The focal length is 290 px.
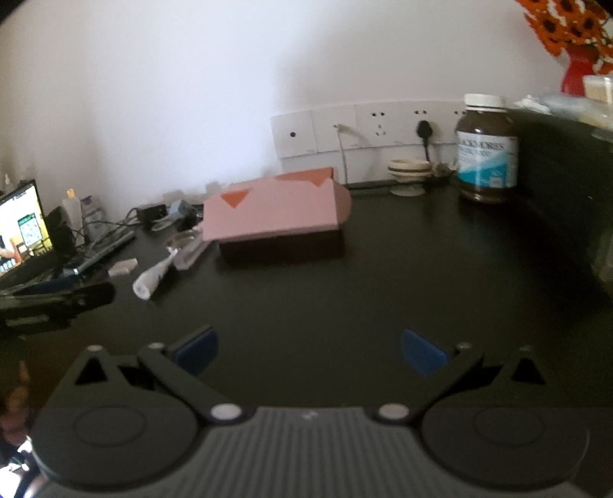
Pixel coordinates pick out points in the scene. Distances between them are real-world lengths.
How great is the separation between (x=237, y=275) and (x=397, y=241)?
18.0 cm

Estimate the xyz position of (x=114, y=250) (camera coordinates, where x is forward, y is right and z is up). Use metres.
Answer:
(0.458, -0.375, 0.021)

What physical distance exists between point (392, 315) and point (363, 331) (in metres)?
0.028

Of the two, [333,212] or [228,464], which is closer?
[228,464]

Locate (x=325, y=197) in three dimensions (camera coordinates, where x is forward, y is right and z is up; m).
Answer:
(0.321, 0.020, 0.073)

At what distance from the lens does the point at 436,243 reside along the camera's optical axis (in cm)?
28.7

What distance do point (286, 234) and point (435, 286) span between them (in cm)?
18.5

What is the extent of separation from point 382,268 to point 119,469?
259 millimetres

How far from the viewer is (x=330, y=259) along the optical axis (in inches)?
11.75

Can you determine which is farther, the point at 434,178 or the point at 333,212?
the point at 434,178

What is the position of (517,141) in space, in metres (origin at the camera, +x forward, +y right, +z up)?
(0.298, 0.299, 0.172)

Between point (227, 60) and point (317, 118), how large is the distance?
0.228m

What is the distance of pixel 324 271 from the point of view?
0.278 metres

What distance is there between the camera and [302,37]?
41.8cm

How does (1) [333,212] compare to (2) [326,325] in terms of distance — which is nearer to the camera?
(2) [326,325]

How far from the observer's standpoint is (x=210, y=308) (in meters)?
0.257

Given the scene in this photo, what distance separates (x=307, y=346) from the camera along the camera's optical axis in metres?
0.198

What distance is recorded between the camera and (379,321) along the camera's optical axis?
0.206 m

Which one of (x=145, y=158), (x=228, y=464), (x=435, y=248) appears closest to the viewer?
(x=228, y=464)

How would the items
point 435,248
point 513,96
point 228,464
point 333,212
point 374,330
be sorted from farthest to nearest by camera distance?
1. point 513,96
2. point 333,212
3. point 435,248
4. point 374,330
5. point 228,464

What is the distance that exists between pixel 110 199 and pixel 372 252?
0.724m

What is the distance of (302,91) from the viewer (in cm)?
47.6

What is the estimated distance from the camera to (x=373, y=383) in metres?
0.160
